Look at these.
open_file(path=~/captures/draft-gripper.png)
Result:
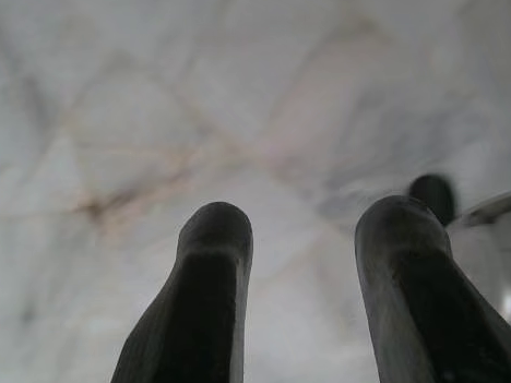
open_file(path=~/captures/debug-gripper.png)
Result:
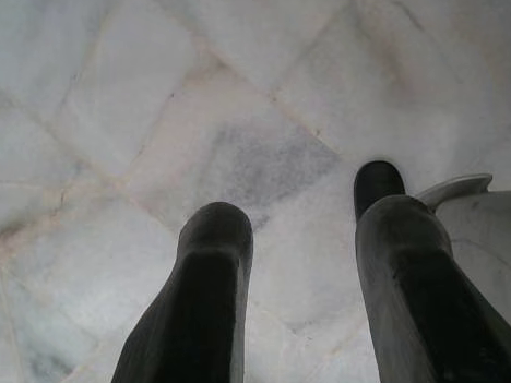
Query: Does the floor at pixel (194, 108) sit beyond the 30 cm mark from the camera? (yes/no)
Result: Yes
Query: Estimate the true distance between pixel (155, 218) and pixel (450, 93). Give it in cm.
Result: ~43.3 cm
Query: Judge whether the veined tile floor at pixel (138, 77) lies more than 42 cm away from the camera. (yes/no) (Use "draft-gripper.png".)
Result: Yes
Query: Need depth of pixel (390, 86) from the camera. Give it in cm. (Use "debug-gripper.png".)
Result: ~57.3 cm
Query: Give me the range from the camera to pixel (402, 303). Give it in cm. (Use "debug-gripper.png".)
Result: ~6.8 cm
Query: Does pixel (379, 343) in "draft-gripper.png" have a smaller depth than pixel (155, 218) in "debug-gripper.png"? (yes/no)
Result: Yes
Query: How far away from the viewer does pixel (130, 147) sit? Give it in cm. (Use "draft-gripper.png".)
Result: ~63.6 cm
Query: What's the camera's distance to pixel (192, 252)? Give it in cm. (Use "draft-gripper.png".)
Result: ~7.9 cm
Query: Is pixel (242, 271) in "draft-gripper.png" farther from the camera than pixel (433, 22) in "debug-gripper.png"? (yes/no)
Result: No
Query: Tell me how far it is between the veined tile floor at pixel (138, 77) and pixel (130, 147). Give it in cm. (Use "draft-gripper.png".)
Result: ~9.8 cm
